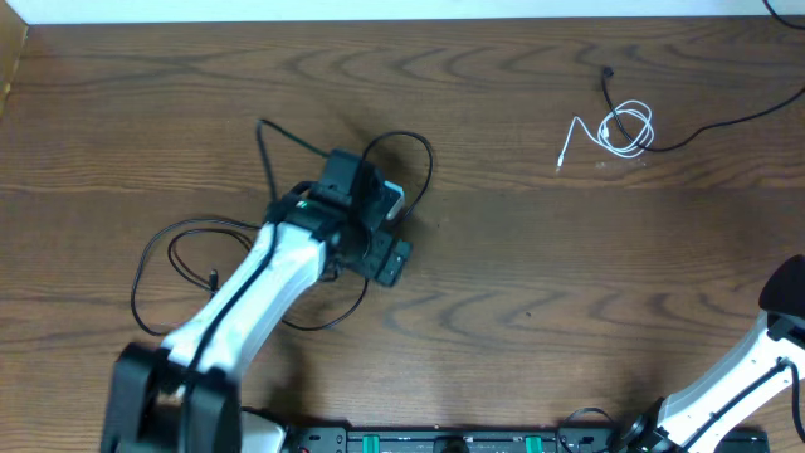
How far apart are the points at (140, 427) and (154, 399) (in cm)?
3.4
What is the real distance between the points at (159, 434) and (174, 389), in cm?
3.5
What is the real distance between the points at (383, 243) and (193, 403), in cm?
37.2
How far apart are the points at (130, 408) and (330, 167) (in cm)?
32.2
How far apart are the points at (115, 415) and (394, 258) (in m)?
0.401
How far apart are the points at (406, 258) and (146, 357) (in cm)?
39.1
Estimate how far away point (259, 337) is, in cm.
49.9
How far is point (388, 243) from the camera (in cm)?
74.4
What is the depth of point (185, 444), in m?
0.420
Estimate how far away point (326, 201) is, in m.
0.643
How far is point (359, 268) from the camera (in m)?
0.751
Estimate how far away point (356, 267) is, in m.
0.752
